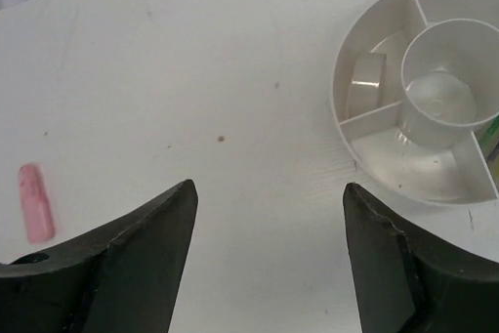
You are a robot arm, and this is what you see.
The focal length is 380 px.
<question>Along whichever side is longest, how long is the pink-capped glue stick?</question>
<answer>My estimate is 8.4 centimeters.</answer>
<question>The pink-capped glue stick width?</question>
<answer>My estimate is 2.7 centimeters.</answer>
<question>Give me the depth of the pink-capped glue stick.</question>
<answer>Around 39.6 centimeters.</answer>
